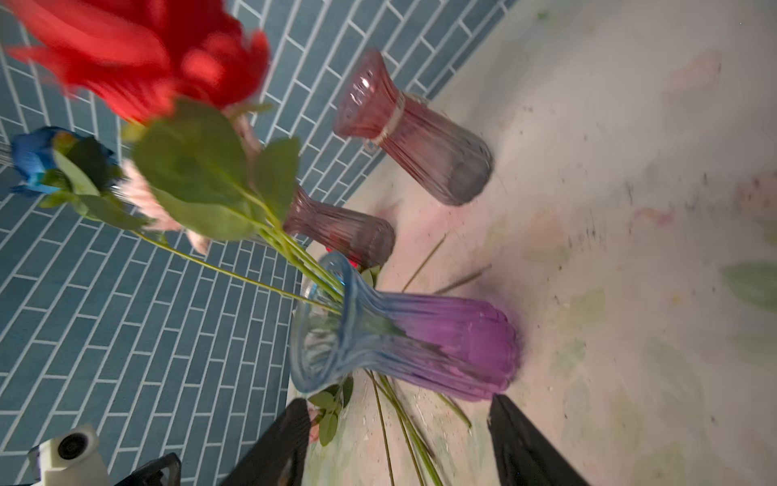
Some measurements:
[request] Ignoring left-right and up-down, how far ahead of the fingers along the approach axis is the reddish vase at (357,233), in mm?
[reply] 427 mm
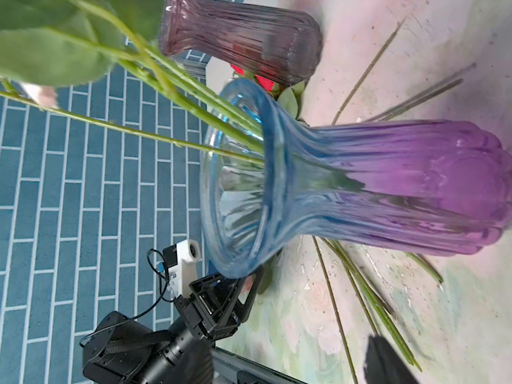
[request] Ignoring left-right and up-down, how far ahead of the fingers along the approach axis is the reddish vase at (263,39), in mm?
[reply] 416 mm
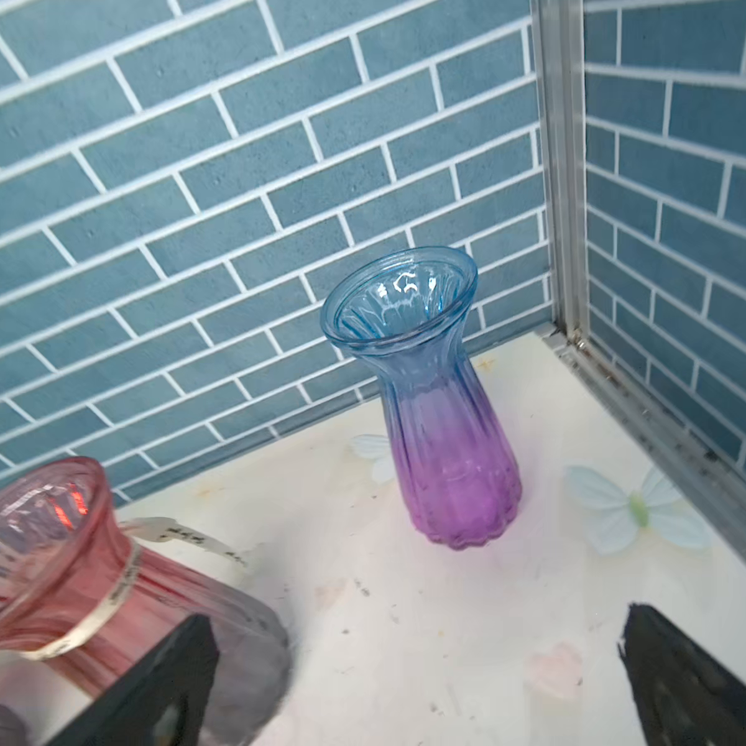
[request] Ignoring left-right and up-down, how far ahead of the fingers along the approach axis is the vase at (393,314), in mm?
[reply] 234 mm
